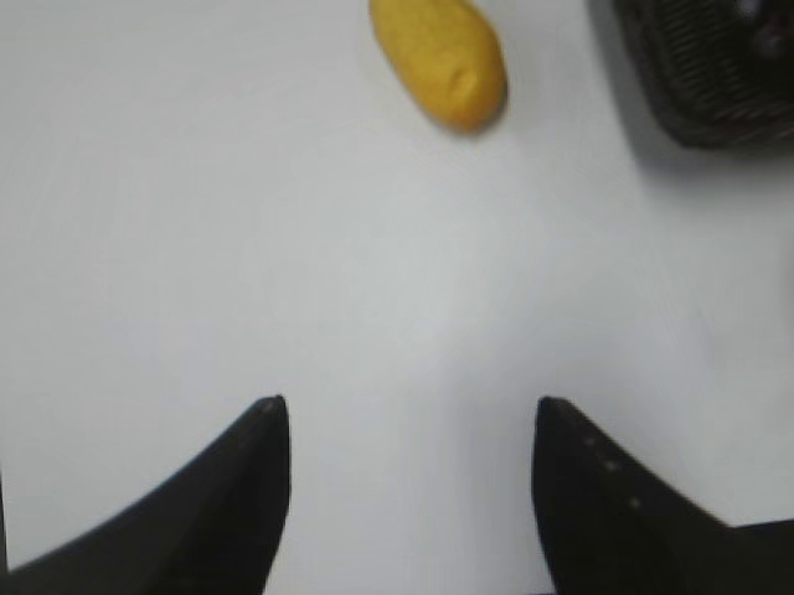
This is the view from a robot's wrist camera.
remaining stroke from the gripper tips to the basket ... 0.217 metres
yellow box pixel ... no yellow box in this image
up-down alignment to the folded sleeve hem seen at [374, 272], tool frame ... can't see any folded sleeve hem
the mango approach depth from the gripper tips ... 0.254 metres
